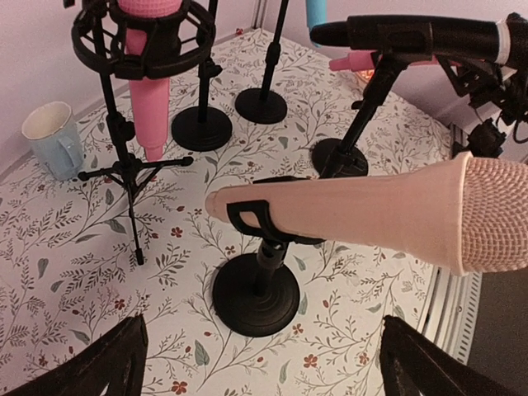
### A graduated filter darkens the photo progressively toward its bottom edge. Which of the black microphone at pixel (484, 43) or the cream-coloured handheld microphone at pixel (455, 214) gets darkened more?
The cream-coloured handheld microphone

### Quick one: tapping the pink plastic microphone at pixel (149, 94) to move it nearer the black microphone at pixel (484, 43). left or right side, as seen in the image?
Left

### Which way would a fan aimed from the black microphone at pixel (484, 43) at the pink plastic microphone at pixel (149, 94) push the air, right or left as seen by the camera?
Left

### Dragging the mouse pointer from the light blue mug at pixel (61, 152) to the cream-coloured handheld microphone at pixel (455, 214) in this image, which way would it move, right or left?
Right

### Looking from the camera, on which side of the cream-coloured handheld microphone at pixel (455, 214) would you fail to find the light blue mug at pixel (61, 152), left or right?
Right

